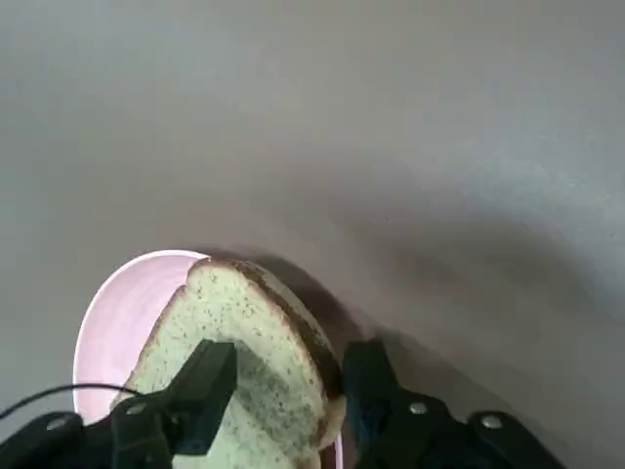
So how far away from us is the pink plate at (126, 303) in this picture in cm? Return JSON. -> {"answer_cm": 24.5}
Please give distance of point (0, 125) from the pink plate at (126, 303). Report lengths in cm. Return JSON. -> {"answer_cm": 23.0}
distance camera point (26, 334)
Report lengths in cm. Return JSON. -> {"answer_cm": 32.9}
Say whether point (0, 125) sits closer to the lens than point (322, 294) does. Return JSON. -> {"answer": false}
Tell me how far into the scene point (307, 319) sits, measured from the camera. Report lengths in cm. Return JSON. -> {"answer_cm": 16.5}
What's the length of the vector from point (26, 334) to point (452, 125) in cm? Return JSON. -> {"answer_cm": 37.8}
Point (452, 125) is how far from the camera in cm? Return JSON. -> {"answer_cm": 17.7}
How far is point (307, 319) away from point (559, 77) in cm? Return JSON. -> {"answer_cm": 14.9}
